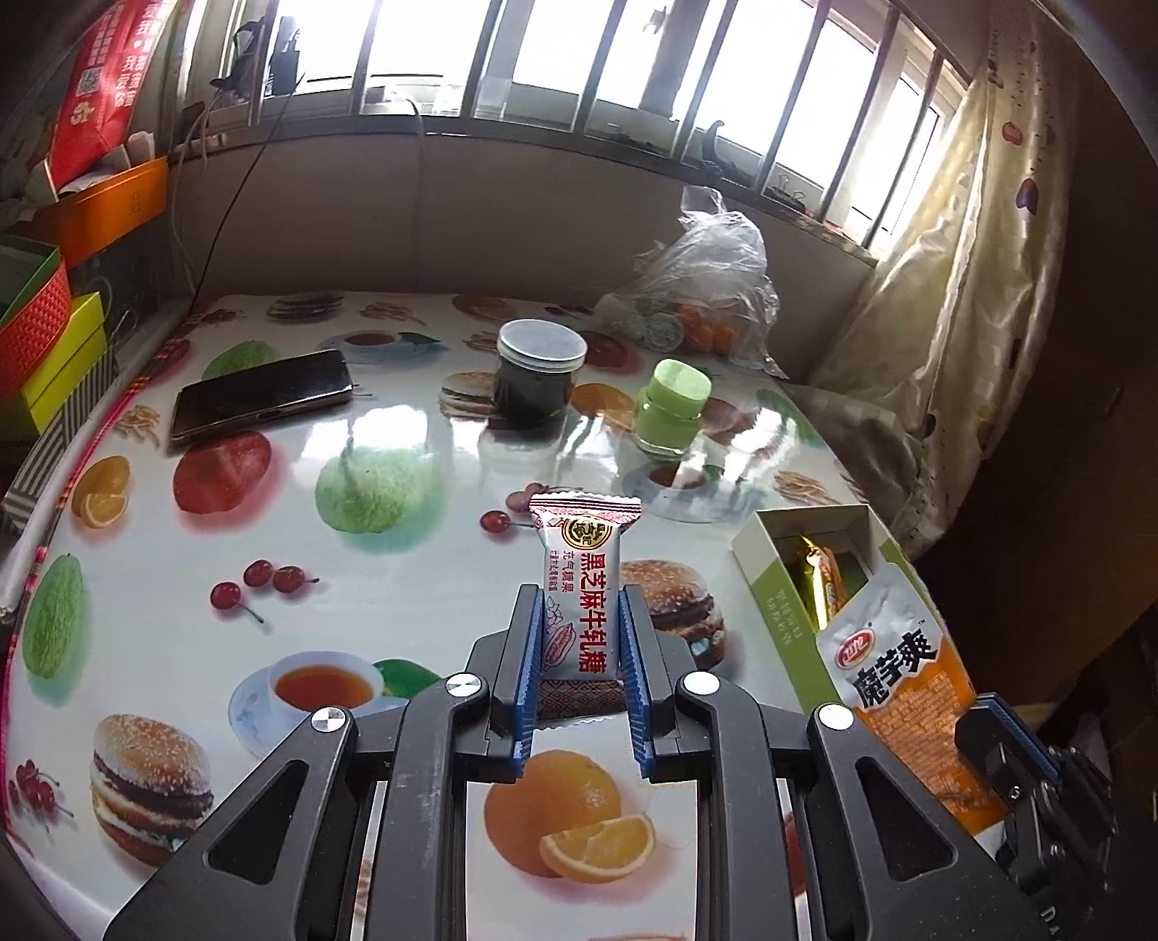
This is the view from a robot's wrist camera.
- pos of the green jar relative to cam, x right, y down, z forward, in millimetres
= (72, -61, 332)
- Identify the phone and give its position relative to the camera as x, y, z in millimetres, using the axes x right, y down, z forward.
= (-285, -63, 263)
